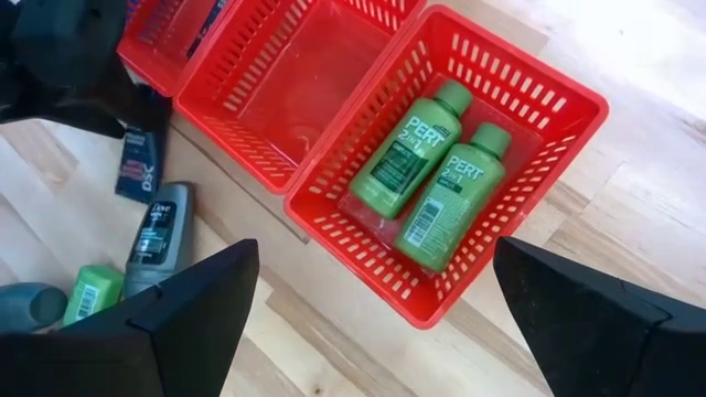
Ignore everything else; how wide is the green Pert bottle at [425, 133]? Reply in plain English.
From the image, the width of the green Pert bottle at [425, 133] is estimated at 3.5 cm.
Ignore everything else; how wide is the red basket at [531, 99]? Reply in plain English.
From the image, the width of the red basket at [531, 99] is estimated at 15.2 cm.
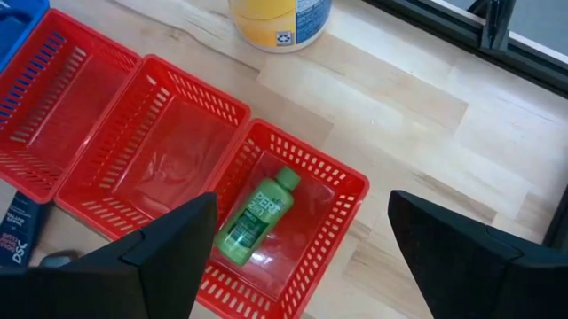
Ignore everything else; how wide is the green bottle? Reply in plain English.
From the image, the width of the green bottle is estimated at 3.4 cm.
